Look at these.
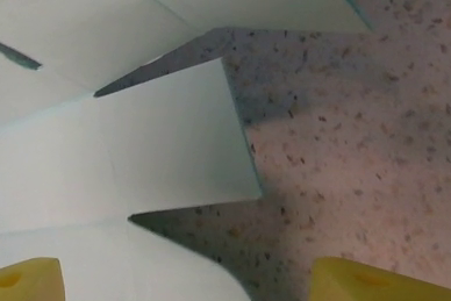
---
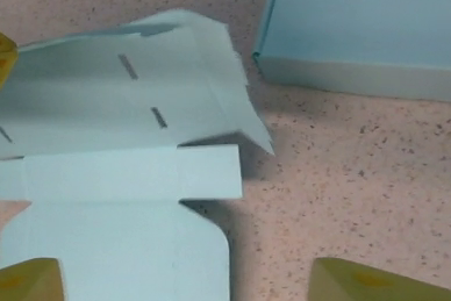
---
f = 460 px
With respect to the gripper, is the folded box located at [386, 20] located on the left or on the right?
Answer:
right
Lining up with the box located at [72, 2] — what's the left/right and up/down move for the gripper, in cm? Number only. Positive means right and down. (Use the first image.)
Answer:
(-2.5, -4.9)
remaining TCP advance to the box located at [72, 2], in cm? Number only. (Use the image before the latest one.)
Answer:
3.2
